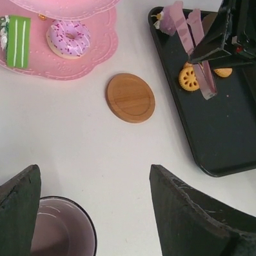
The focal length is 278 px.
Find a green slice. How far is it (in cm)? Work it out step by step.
Location: (17, 33)
Opposite edges: (14, 15), (14, 67)
Size in the image = 67 - 15 = 52 px
Physical size ≈ 7.1 cm
Distance = focal length × physical size / size in the image = 278 × 7.1 / 52 = 38.0 cm
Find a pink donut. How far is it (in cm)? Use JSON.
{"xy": [67, 36], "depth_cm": 43.5}
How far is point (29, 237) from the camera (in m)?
0.122
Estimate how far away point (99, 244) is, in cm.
36.7
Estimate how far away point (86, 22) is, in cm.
47.2
